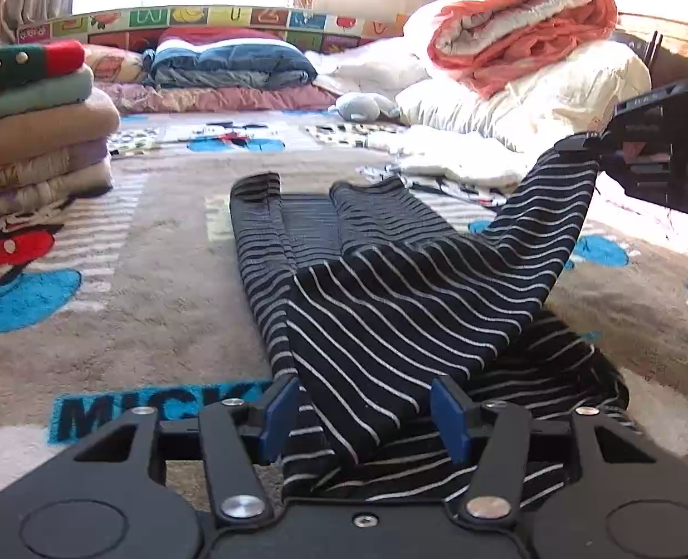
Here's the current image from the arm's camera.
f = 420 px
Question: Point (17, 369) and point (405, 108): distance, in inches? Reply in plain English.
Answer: In the real scene, point (17, 369) and point (405, 108) are separated by 44.6 inches, point to point.

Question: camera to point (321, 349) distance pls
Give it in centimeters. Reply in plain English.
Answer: Point (321, 349) sits 21.0 centimeters from the camera.

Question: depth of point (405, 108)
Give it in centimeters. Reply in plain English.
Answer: The camera is separated from point (405, 108) by 111.2 centimeters.

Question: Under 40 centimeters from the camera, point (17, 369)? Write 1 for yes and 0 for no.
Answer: 1

